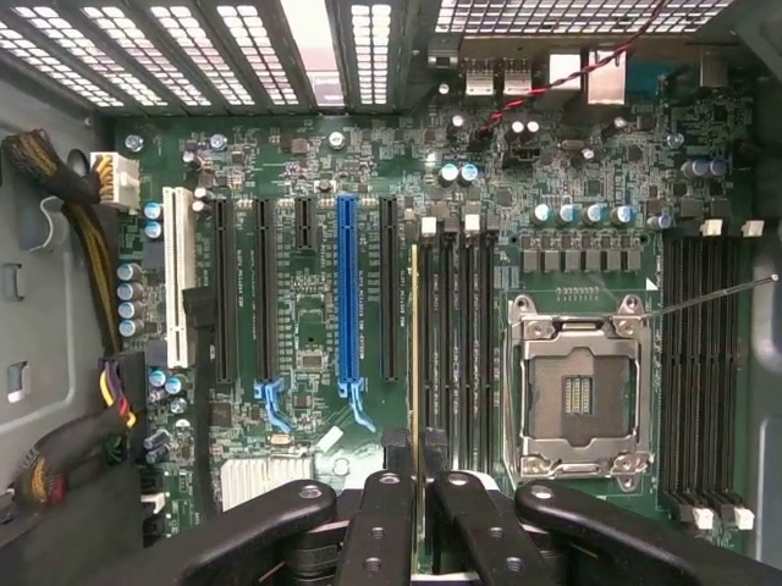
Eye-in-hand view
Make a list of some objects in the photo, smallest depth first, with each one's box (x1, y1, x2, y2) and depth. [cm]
1. black cable bundle: [1, 129, 100, 205]; 17.1 cm
2. black cable bundle: [13, 408, 127, 508]; 17.3 cm
3. red wire: [49, 475, 66, 504]; 17.7 cm
4. black cable bundle: [61, 203, 121, 355]; 21.2 cm
5. red wire: [481, 0, 667, 129]; 21.3 cm
6. green motherboard: [116, 84, 753, 534]; 24.2 cm

